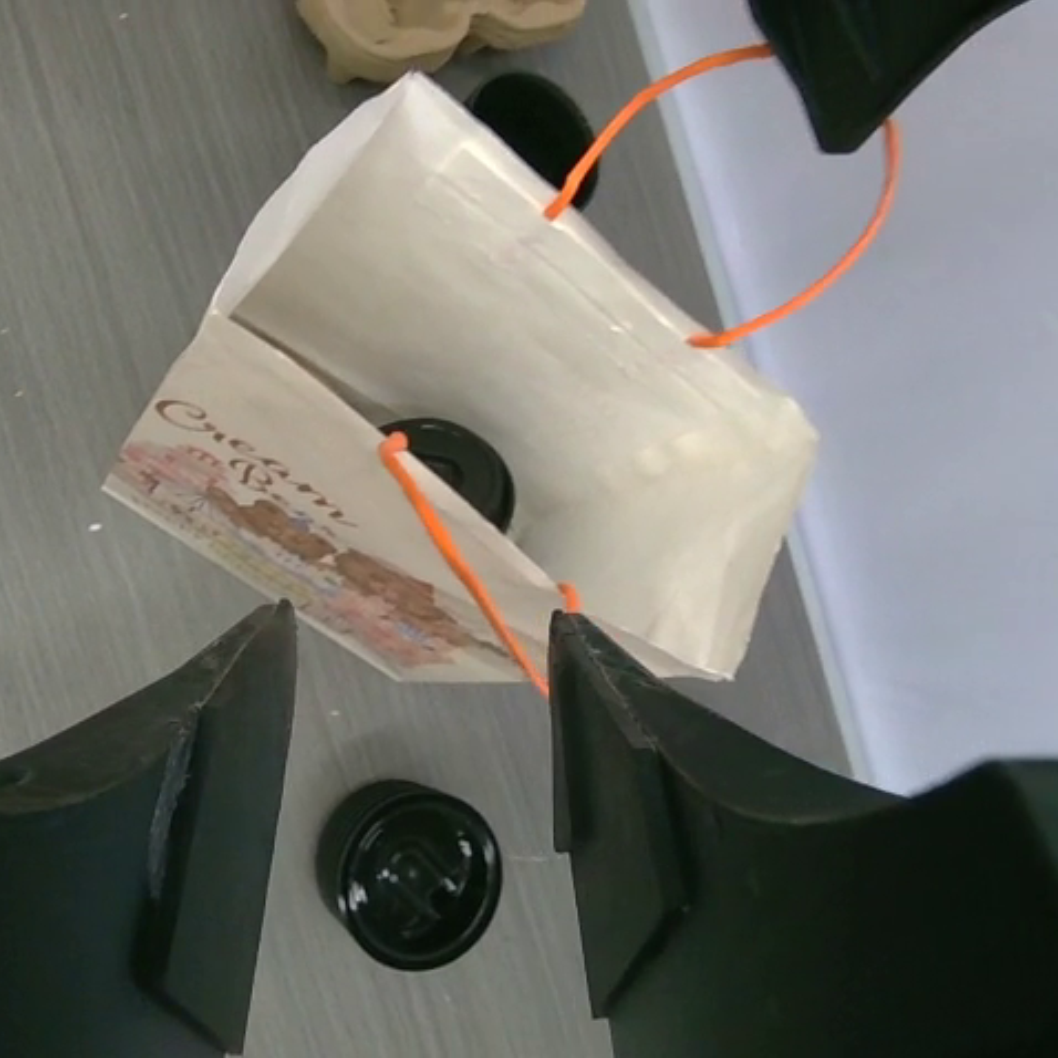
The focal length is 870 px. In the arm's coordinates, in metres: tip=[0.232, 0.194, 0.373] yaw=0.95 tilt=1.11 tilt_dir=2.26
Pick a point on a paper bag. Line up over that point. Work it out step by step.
Paper bag: at (401, 284)
Going straight down, the gripper lands at: (121, 660)
Offset right in the picture ≈ 0.078 m
Offset up in the picture ≈ 0.156 m
Picture right, in the arm's axes = (cos(yaw), sin(yaw)) = (cos(0.95), sin(0.95)) = (0.582, 0.813)
Picture up, in the arm's axes = (-sin(yaw), cos(yaw)) = (-0.813, 0.582)
Move = offset right · picture right + offset up · picture up = 0.078 · (0.582, 0.813) + 0.156 · (-0.813, 0.582) = (-0.081, 0.154) m
New position = tip + move = (0.232, 0.194) + (-0.081, 0.154) = (0.151, 0.348) m
Length of the move = √((-0.081)² + 0.154²) = 0.174 m
Lined up to begin with (within 0.02 m)? 0.174 ≥ 0.02, so no
